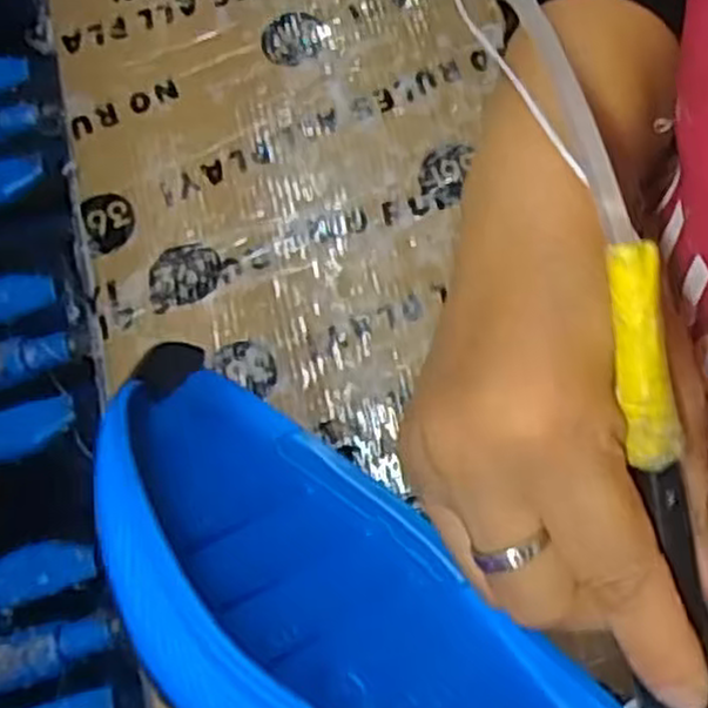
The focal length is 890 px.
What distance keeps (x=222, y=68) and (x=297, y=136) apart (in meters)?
0.062

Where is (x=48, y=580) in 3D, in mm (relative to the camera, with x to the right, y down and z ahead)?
(-138, 104, 469)

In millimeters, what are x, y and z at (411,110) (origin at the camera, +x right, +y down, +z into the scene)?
(30, -126, 452)

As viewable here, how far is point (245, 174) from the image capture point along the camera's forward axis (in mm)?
462

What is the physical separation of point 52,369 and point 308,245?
6.03 inches

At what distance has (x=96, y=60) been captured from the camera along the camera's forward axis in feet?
1.629

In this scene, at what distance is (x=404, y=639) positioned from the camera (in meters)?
0.286

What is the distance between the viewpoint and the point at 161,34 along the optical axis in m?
0.497

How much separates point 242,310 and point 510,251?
241 millimetres

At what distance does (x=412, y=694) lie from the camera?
268 millimetres

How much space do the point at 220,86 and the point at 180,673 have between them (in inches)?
12.71

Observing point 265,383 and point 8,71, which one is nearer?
point 265,383

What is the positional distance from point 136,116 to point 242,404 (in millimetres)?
231

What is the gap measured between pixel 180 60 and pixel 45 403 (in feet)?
0.626

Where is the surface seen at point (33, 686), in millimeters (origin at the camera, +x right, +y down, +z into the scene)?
(-140, 148, 460)

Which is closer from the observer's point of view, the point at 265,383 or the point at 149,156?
the point at 265,383

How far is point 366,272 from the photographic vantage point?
436mm

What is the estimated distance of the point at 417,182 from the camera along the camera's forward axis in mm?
440

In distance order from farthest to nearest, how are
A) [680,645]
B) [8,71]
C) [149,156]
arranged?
[8,71]
[149,156]
[680,645]

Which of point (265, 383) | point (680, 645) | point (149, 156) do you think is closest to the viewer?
point (680, 645)

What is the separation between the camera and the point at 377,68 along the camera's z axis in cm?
46.4

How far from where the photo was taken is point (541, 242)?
0.678 feet
